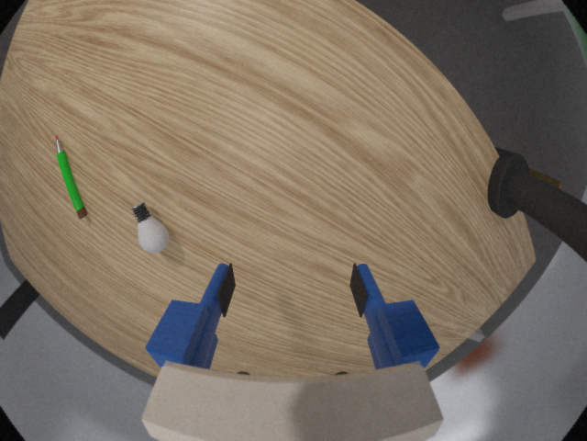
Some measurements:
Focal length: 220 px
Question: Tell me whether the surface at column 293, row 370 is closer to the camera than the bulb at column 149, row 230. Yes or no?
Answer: no

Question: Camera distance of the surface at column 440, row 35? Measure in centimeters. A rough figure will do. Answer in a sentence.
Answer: Seen from the camera, the surface at column 440, row 35 lies at a depth of 72 cm.

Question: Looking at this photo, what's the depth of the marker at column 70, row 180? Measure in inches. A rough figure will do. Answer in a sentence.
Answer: Measured from the camera, the marker at column 70, row 180 is 6 in away.

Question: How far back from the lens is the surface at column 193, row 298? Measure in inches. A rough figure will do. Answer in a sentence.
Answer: From where the picture was taken, the surface at column 193, row 298 is about 10 in away.

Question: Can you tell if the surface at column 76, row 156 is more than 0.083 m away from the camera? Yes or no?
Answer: yes

